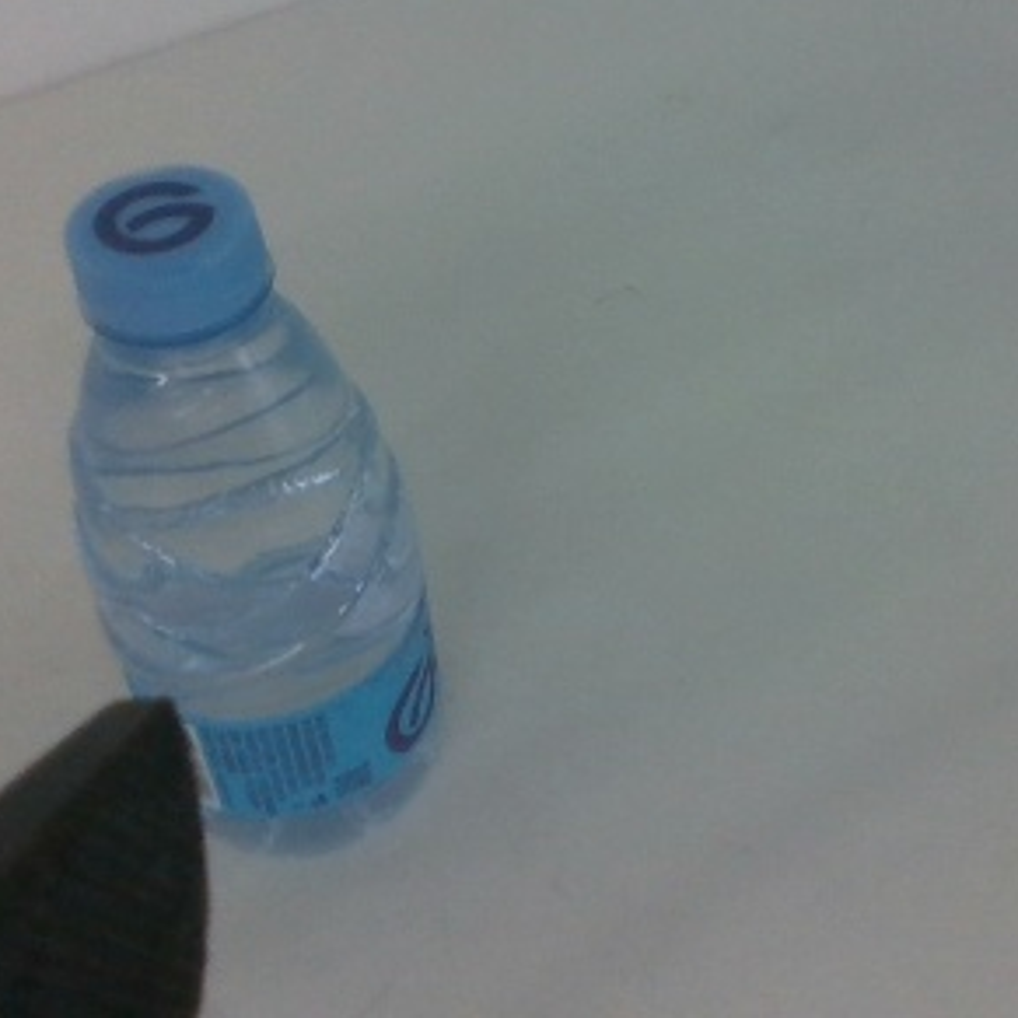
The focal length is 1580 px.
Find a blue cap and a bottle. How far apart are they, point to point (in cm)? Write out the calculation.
Blue cap: at (162, 232), depth ≈ 26.6 cm
Bottle: at (239, 491), depth ≈ 27.6 cm
Gap in the image plane ≈ 4.5 cm
Depth gap = 27.6 − 26.6 = 1.0 cm
Total distance = √(gap in the image plane² + depth gap²) = √(4.5² + 1.0²) = 4.6 cm
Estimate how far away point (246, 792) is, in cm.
33.3
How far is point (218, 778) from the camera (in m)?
0.33
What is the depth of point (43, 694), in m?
0.41
